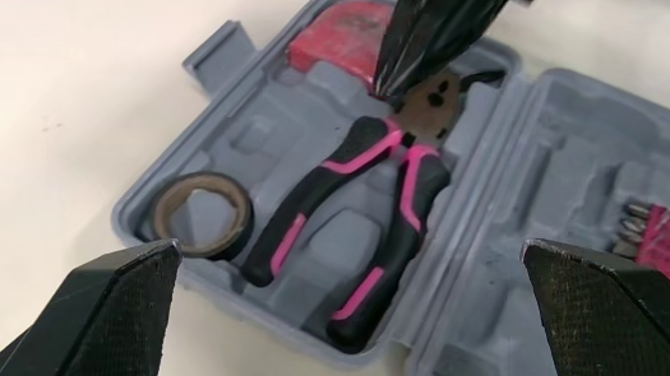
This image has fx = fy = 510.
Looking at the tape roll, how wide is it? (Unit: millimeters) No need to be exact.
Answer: 42 millimeters.
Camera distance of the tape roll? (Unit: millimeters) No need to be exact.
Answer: 217 millimeters.
